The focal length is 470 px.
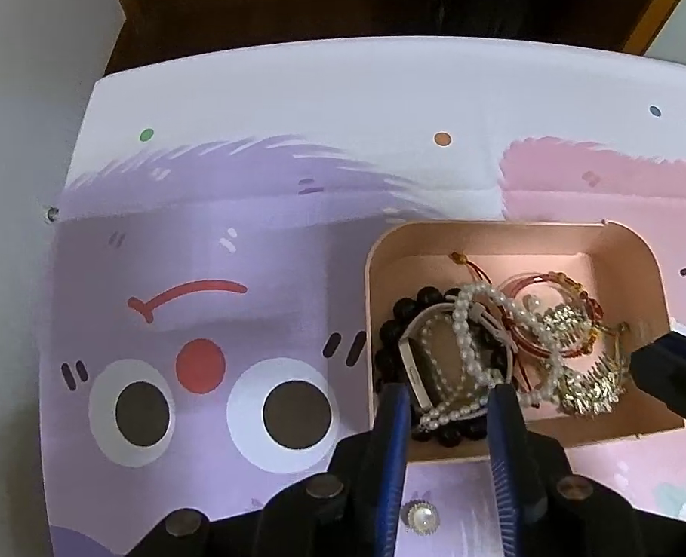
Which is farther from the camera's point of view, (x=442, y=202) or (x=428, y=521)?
(x=442, y=202)

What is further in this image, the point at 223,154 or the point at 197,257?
the point at 223,154

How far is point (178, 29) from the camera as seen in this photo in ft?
4.167

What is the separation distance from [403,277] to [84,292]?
0.223 metres

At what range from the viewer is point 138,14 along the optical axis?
1.232m

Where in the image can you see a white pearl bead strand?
(469, 346)

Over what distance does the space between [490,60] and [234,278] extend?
269mm

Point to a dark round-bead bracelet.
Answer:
[396,332]

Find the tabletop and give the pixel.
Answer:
[309, 102]

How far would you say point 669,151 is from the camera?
0.317 m

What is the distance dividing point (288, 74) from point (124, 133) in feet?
0.465

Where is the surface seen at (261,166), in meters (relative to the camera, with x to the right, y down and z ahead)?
(-0.059, -0.077, 0.318)

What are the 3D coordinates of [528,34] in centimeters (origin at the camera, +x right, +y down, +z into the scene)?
(43.3, -61.7, 97.6)

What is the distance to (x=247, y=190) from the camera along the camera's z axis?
31.2cm

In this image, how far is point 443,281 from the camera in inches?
11.08

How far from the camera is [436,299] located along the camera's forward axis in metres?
0.264

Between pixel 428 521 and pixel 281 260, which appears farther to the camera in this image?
pixel 281 260

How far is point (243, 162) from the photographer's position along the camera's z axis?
1.049 feet

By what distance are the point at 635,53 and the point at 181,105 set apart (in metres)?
0.844

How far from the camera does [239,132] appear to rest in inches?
12.94
